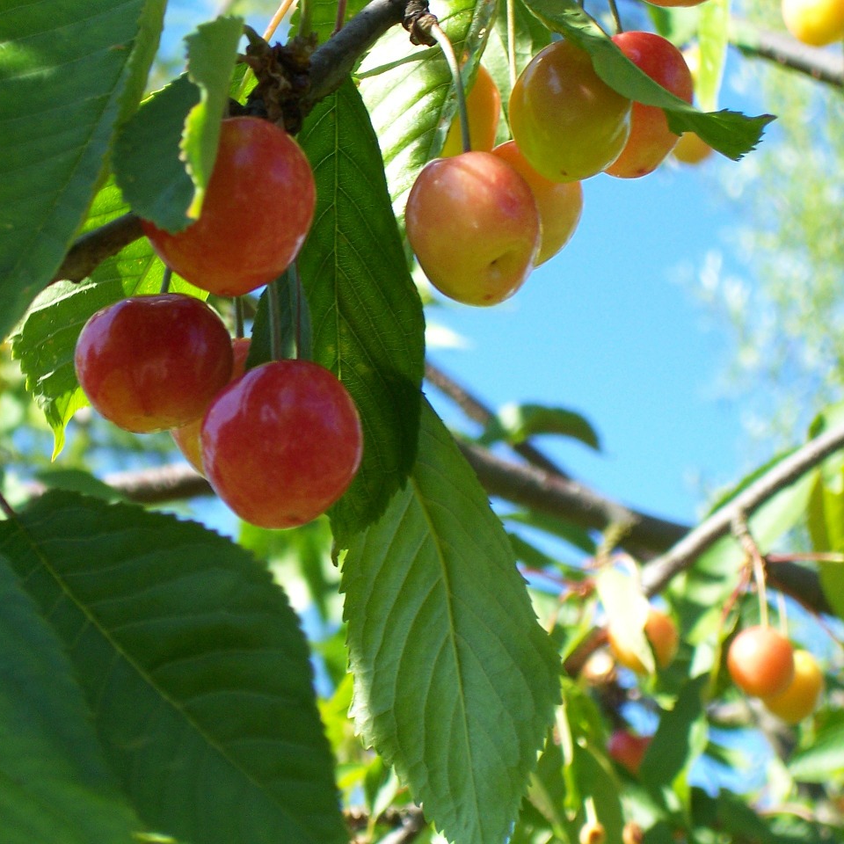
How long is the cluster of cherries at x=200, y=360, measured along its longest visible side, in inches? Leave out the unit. 2.0
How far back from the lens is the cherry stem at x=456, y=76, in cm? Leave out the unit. 24.3
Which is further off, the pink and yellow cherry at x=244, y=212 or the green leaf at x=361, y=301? green leaf
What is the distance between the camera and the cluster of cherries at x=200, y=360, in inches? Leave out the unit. 9.0
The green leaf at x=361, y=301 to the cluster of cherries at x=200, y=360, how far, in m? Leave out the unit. 0.028
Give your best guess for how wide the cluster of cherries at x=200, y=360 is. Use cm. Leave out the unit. 3.2
